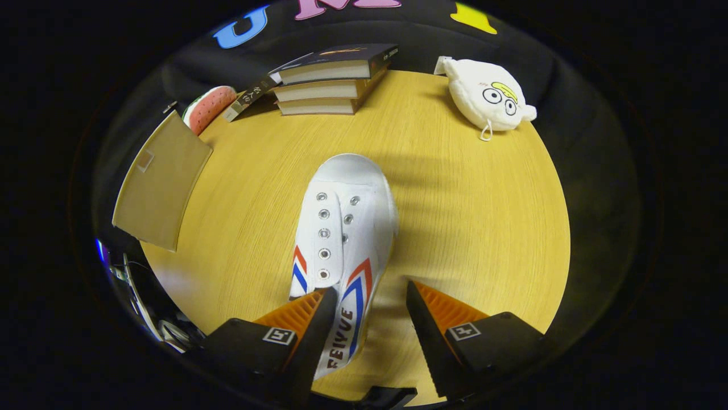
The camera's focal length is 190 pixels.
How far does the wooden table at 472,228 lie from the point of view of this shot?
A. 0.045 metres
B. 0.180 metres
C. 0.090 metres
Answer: B.
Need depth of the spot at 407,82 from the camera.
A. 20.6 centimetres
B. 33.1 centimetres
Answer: B.
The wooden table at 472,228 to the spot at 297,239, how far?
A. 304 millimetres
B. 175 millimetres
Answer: B.
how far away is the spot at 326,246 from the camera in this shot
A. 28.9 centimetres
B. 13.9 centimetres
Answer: B.
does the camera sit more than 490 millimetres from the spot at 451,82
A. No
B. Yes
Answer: A.
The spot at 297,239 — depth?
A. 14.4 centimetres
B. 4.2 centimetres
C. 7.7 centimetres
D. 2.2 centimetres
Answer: A.
